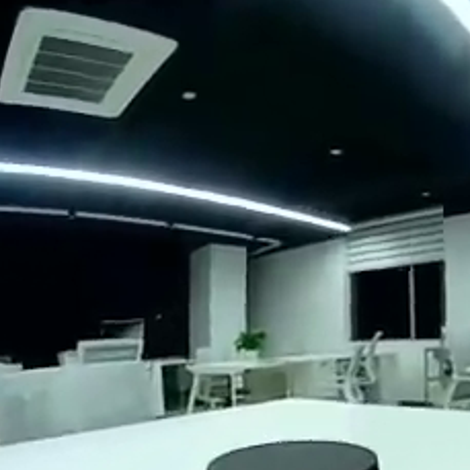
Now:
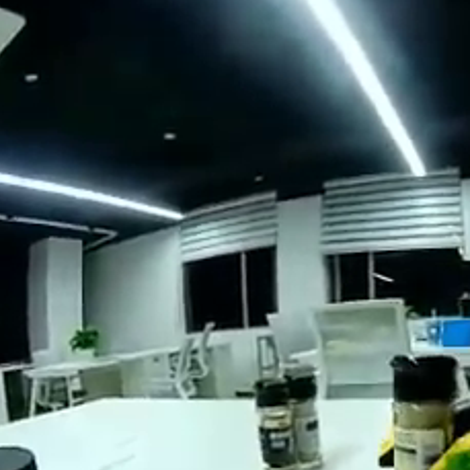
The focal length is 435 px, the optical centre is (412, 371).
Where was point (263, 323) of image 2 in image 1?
[433, 335]
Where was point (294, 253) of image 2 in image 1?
[462, 268]
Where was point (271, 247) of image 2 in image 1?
[439, 262]
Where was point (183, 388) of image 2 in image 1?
[351, 394]
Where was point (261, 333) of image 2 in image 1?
[429, 345]
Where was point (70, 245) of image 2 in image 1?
[234, 252]
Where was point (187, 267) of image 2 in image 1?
[354, 278]
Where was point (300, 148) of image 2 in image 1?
[465, 165]
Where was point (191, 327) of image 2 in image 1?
[358, 335]
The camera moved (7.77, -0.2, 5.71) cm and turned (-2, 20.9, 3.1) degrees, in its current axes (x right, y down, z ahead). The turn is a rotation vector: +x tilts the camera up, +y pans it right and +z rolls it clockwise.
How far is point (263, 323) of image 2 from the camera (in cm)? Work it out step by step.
In image 1: (433, 335)
Lens distortion: too large to triangulate
Estimated depth ≈ 487.1 cm
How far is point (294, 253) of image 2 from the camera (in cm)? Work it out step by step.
In image 1: (462, 268)
Lens distortion: too large to triangulate
Estimated depth ≈ 473.2 cm
